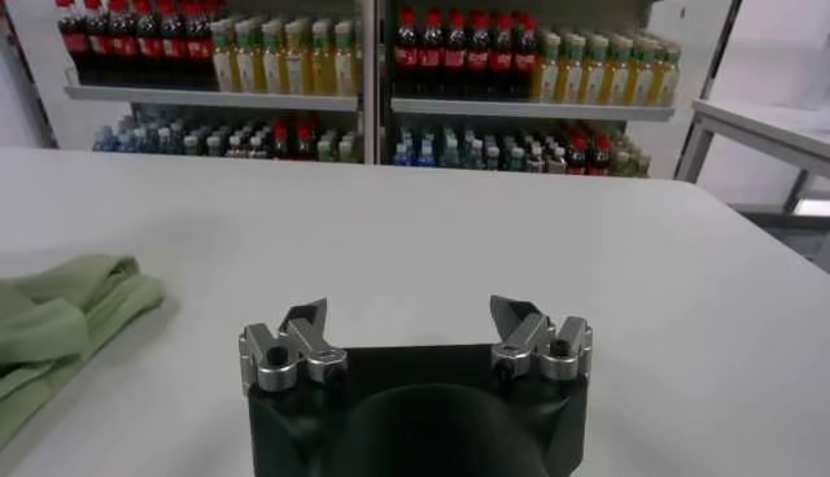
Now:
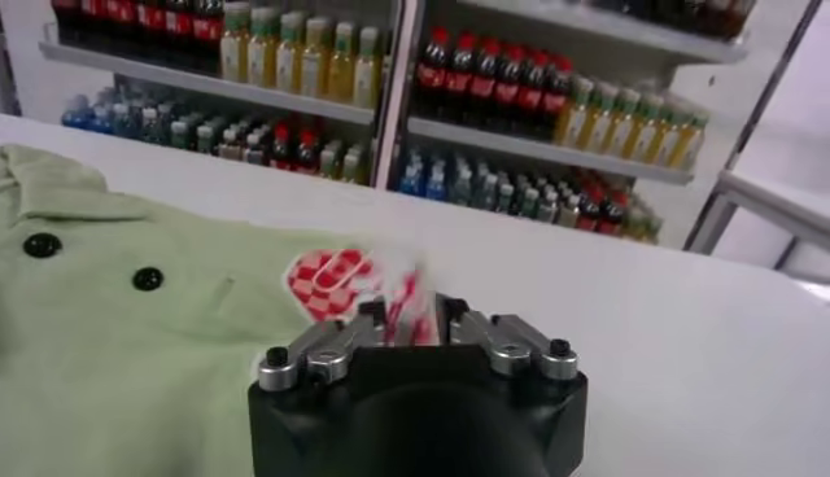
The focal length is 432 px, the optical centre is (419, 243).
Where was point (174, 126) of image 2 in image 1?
[186, 140]
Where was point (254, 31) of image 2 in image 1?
[241, 44]
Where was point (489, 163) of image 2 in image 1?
[476, 130]
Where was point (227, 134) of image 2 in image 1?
[233, 140]
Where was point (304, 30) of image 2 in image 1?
[284, 34]
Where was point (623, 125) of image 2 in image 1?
[595, 71]
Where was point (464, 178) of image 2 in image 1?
[452, 146]
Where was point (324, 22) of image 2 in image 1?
[301, 24]
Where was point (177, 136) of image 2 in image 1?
[190, 149]
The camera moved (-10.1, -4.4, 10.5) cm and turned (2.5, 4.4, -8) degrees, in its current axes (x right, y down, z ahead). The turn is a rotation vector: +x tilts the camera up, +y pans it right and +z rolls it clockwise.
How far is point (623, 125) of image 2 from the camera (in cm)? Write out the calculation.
In image 1: (595, 71)
Lens distortion: small
Without the rotation = (595, 71) rotated by (-2.5, -4.4, 8) degrees = (575, 120)
Shift in x = 575 - 623 = -48 px
Pixels from centre = 575 - 419 = 156 px
Depth = (focal length * move right - pixels from centre * move ahead) / shift = (432 * (-10.1) - 156 * 10.5) / (-48) = (-4363.2 - 1638) / (-48) = -6001.2 / (-48) = 125.0 cm
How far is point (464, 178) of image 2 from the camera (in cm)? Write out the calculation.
In image 1: (452, 146)
Lens distortion: small
Without the rotation = (452, 146) rotated by (-2.5, -4.4, 8) degrees = (430, 169)
Shift in x = 430 - 464 = -34 px
Pixels from centre = 430 - 419 = 11 px
Depth = (focal length * move right - pixels from centre * move ahead) / shift = (432 * (-10.1) - 11 * 10.5) / (-34) = (-4363.2 - 115.5) / (-34) = -4478.7 / (-34) = 131.7 cm
